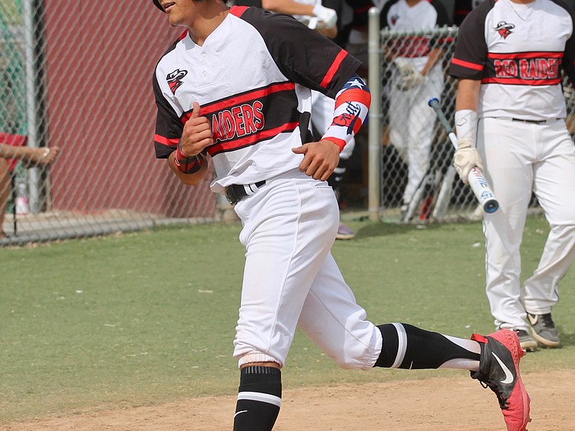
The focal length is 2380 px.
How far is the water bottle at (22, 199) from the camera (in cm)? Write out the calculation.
Endpoints: (19, 178), (22, 216)
Real size ≈ 33.2 cm
Size in pixels = sqrt((22 - 19)^2 + (216 - 178)^2) = 38 px
Depth = focal length * real size / size in pixels = 2380 * 33.2 / 38 = 2079.4 cm
